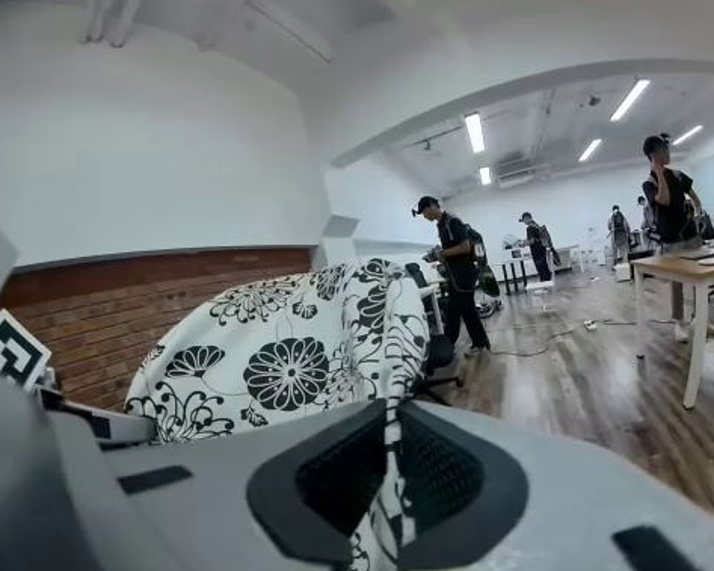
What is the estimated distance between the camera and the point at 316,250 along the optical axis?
211.6cm

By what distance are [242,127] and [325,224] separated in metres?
1.071

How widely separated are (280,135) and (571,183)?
22.172 ft

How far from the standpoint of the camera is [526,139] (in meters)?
3.659

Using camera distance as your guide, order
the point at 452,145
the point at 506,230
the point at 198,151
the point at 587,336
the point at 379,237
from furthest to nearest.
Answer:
the point at 506,230
the point at 452,145
the point at 379,237
the point at 587,336
the point at 198,151

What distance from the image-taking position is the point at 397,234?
3.419 m

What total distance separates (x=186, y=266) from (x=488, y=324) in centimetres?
352.6

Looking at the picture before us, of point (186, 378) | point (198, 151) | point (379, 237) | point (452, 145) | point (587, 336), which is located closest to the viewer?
point (186, 378)

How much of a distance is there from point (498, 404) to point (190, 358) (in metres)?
1.755

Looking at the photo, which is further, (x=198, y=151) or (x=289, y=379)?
(x=198, y=151)

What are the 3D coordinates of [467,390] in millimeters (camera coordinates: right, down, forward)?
(856, 842, 1579)

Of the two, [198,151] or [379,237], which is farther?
[379,237]

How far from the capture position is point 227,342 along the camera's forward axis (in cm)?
26.3

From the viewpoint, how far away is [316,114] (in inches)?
78.45

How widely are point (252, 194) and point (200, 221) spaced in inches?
18.19

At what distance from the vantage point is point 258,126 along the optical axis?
171.3 centimetres

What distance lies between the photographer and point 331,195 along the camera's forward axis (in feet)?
6.492

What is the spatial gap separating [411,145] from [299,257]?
122.81 inches

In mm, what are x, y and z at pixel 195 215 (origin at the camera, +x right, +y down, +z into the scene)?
(-1022, -435, 1293)

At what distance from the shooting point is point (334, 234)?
2.195 meters

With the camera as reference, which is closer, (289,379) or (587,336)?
(289,379)

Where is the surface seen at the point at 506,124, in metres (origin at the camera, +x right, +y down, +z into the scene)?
(2.630, -3.014, 3.147)

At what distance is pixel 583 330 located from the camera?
6.024 feet
